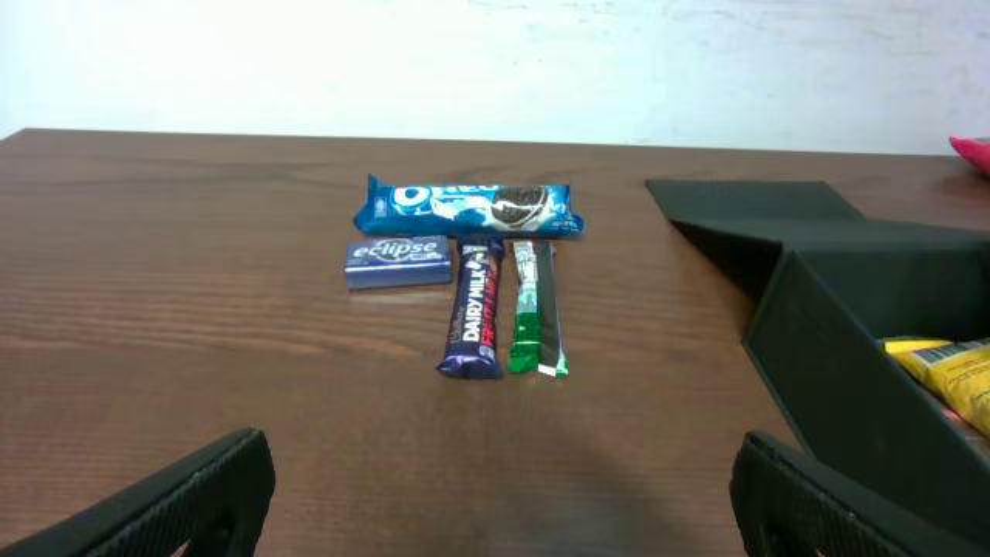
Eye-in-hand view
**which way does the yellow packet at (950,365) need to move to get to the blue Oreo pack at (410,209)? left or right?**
left

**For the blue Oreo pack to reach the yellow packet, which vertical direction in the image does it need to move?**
down

